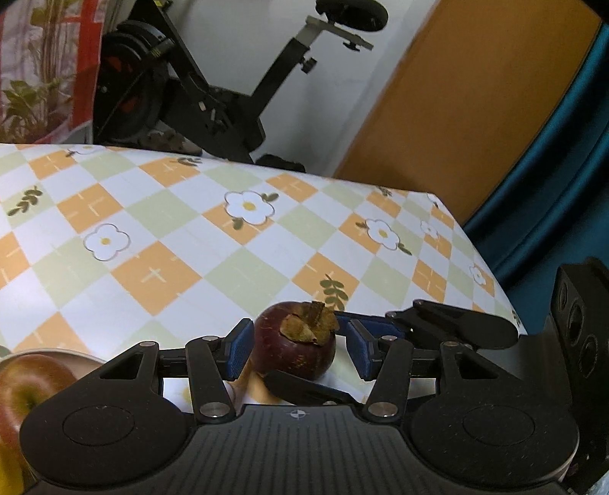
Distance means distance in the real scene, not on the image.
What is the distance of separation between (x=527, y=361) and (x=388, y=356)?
10.7cm

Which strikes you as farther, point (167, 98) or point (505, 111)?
point (167, 98)

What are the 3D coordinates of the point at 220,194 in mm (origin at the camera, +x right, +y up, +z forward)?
(-91, 59, 301)

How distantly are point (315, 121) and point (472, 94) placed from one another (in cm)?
75.5

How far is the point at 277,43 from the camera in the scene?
0.871 m

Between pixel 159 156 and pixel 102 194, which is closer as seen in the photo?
pixel 102 194

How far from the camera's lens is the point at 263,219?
11.80 inches

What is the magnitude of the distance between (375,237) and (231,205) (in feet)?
0.608

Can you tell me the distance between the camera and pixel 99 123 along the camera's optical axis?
0.830 metres

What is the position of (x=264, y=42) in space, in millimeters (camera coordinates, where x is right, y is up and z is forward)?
(-148, 782, 873)

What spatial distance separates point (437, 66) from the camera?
0.394 metres

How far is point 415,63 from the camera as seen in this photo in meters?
0.402

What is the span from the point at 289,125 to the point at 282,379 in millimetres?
1116

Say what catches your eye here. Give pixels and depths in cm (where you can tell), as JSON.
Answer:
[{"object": "white plate", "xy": [81, 359], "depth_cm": 11.7}, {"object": "checked tablecloth", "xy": [190, 244], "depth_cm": 24.0}, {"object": "orange panel", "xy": [476, 95], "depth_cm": 40.6}, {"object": "dark purple mangosteen", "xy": [295, 347], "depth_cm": 15.9}, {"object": "red apple", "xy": [22, 385]}, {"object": "exercise bike", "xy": [197, 88], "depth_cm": 60.0}]

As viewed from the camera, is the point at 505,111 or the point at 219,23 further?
the point at 219,23

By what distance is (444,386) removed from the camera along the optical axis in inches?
2.59

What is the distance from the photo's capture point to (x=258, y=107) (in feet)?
2.654

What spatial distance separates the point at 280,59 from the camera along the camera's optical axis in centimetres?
69.2
